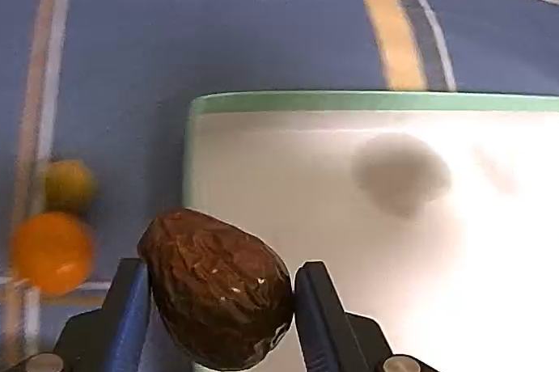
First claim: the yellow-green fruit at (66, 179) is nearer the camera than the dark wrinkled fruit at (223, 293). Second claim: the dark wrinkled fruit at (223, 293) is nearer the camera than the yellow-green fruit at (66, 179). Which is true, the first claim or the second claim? The second claim.
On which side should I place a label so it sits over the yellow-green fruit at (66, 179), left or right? Left.
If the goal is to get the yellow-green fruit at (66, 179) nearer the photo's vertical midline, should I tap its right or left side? Left.
